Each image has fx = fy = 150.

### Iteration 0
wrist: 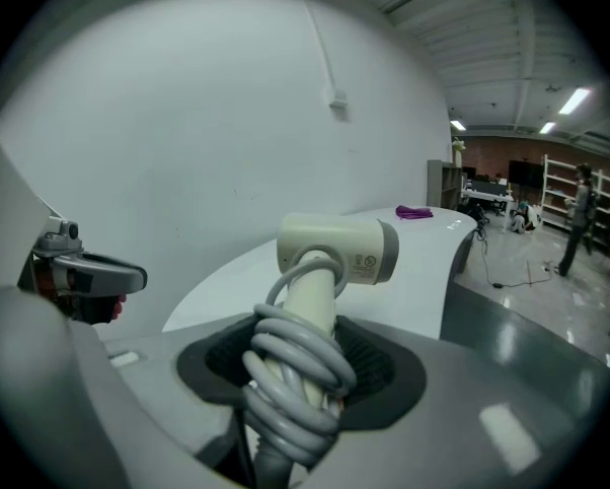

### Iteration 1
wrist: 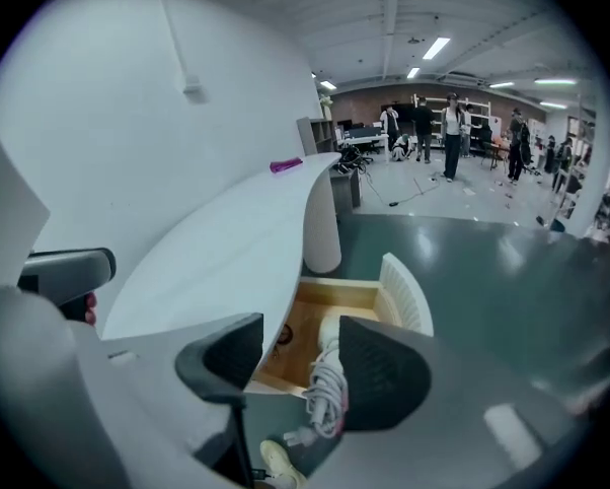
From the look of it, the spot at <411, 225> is 135 centimetres from the camera.
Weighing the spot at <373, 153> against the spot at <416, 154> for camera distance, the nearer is the spot at <416, 154>.
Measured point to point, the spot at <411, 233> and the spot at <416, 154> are 415 centimetres apart.
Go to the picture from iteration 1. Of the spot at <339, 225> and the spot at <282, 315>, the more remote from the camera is the spot at <339, 225>.
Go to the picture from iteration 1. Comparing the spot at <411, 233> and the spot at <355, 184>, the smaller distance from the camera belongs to the spot at <411, 233>.
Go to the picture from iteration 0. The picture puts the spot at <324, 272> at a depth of 11 centimetres.
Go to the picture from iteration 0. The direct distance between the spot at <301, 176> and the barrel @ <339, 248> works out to 58 centimetres.
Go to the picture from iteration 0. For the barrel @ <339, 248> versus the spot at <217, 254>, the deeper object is the spot at <217, 254>.
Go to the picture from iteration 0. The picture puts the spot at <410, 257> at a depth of 35 centimetres.
